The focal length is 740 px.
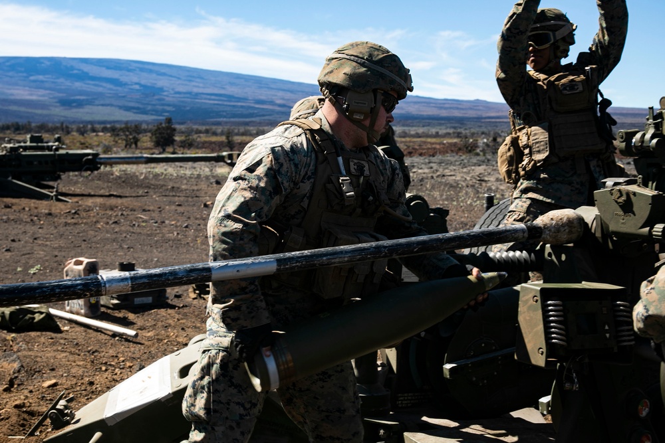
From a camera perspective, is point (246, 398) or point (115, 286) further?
point (246, 398)

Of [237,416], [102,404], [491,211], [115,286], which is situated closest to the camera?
[115,286]

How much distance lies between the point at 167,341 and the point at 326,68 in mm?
4105

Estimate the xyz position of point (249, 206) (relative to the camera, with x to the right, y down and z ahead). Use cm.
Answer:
(-34, -6, 297)

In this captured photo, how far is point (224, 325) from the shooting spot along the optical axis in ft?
9.82

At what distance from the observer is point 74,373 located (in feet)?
18.9

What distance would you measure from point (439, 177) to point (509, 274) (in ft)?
58.7

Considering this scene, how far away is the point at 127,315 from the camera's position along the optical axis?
7453mm

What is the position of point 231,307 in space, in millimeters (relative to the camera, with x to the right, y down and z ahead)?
(-400, 344, 2938)

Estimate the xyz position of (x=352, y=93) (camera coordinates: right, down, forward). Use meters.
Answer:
(0.09, -0.58, 3.34)

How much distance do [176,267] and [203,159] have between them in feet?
56.1

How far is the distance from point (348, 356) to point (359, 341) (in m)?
0.08

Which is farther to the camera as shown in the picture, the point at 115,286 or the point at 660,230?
the point at 660,230

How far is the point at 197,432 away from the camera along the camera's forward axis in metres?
3.16

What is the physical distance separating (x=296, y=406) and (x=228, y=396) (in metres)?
0.44

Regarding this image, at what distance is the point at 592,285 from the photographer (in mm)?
3363

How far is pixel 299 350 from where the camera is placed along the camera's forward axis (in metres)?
2.88

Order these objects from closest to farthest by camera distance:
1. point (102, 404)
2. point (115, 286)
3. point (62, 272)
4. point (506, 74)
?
point (115, 286), point (102, 404), point (506, 74), point (62, 272)

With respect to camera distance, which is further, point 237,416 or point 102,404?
point 102,404

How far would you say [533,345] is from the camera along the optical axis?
10.9ft

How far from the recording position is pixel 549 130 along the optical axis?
5535mm

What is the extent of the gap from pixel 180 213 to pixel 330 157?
41.3ft

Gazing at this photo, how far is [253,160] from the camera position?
3070 mm
